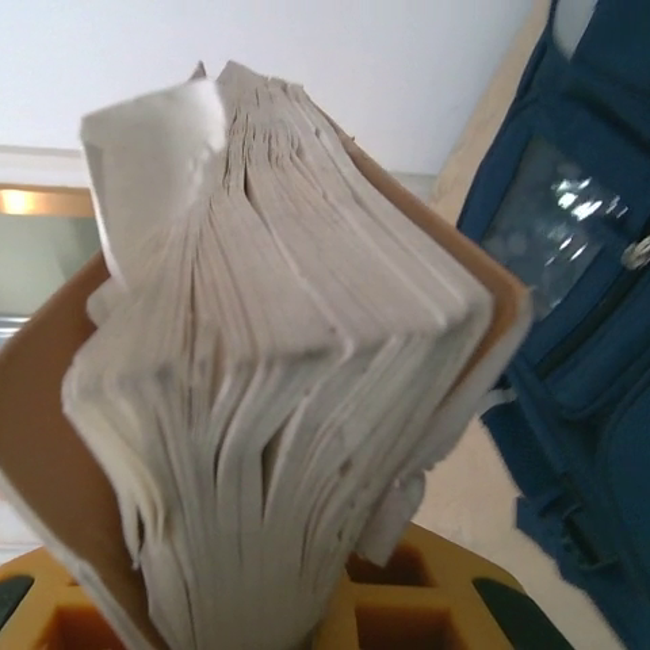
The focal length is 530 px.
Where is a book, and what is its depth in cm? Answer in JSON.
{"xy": [298, 341], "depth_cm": 5.3}
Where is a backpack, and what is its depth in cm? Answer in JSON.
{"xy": [574, 203], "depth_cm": 26.3}
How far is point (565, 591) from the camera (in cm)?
35.0
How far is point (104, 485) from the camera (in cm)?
5.9
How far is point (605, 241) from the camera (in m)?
0.244
